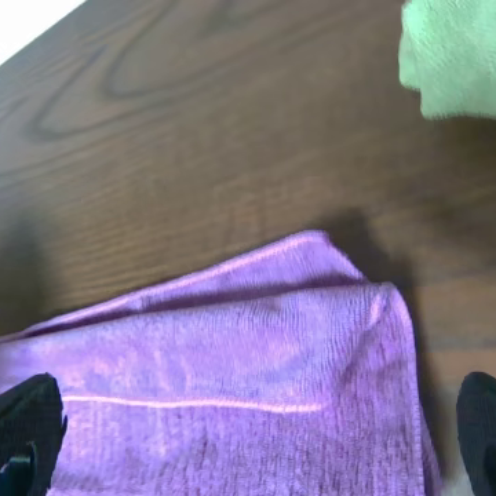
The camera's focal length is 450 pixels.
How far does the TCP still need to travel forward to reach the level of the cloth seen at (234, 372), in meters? approx. 0.098 m
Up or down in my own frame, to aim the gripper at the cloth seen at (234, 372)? down
